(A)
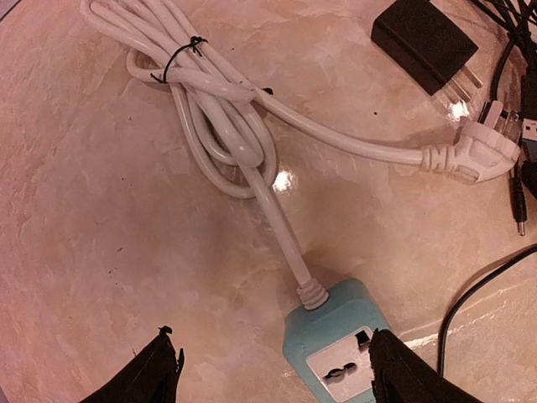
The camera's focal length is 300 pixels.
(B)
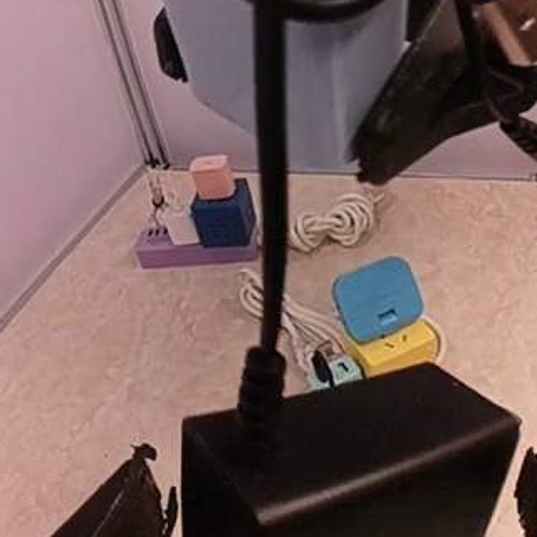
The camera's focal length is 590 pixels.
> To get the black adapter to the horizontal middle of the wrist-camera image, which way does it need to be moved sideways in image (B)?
Left
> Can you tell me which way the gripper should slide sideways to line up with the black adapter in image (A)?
Right
